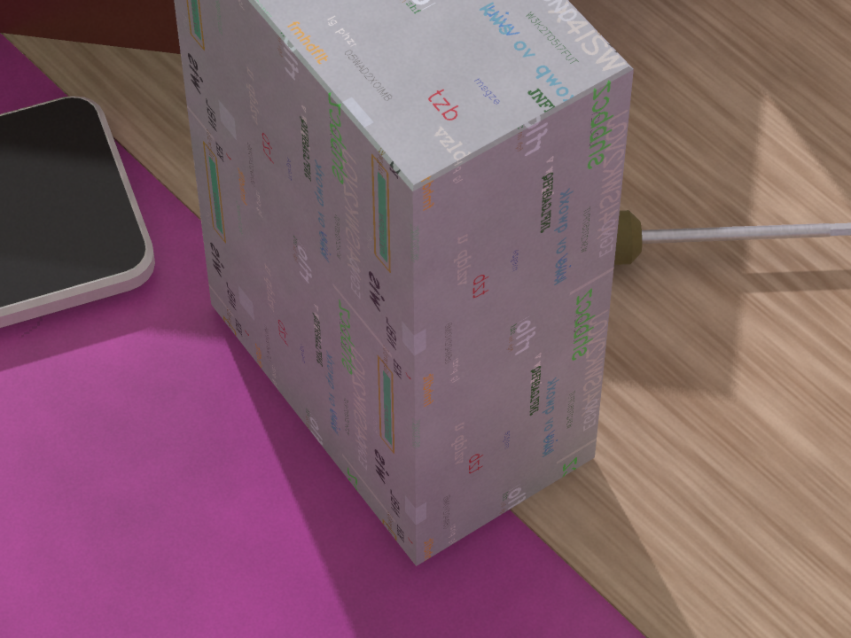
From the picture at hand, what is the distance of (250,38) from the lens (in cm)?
58.7

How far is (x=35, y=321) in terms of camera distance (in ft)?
2.38

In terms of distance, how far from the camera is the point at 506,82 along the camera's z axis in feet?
1.84

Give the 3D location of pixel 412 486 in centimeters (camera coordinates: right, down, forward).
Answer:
(-0.3, 4.1, 64.9)

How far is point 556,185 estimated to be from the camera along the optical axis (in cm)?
58.1

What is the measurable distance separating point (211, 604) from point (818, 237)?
0.20 meters

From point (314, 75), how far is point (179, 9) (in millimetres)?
70

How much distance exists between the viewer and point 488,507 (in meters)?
0.68

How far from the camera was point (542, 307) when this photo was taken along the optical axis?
61.9 centimetres

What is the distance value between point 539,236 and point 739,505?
132 millimetres

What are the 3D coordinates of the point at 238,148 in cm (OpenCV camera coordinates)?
(-4.5, -4.1, 63.4)

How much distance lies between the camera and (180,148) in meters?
0.76

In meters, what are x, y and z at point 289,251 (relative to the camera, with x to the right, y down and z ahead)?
(-0.033, -0.016, 0.640)

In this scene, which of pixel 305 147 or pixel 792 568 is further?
pixel 792 568

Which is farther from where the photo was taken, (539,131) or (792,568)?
(792,568)

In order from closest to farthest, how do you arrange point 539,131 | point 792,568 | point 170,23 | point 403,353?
point 539,131 < point 403,353 < point 792,568 < point 170,23

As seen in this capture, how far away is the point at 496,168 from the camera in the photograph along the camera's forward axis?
22.07 inches

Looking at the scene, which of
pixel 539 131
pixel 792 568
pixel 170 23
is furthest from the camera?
pixel 170 23

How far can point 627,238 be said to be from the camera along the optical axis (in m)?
0.72

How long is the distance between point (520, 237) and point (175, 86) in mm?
211

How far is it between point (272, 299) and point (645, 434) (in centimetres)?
10.8

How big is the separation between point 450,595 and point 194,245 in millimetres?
132

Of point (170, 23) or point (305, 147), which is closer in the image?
point (305, 147)
